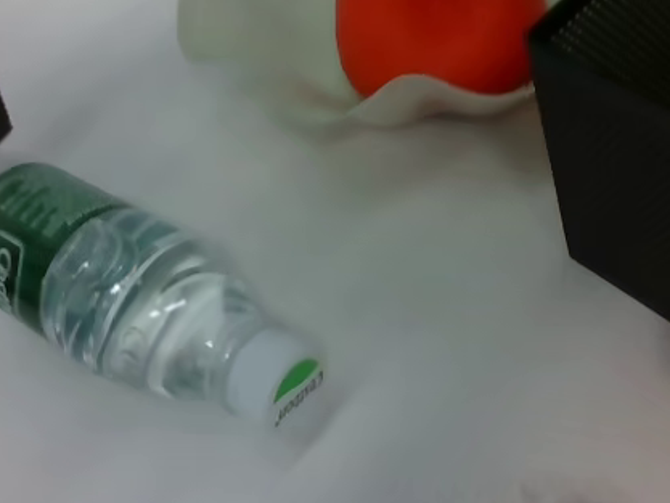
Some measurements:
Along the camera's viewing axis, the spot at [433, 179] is 39 cm out.
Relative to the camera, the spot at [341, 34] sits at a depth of 40 cm.
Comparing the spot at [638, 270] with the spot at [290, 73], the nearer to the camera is the spot at [638, 270].
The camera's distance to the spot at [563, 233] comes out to 35 cm.
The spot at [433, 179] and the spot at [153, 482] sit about 16 cm from each other.
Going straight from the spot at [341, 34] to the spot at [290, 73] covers 4 cm.
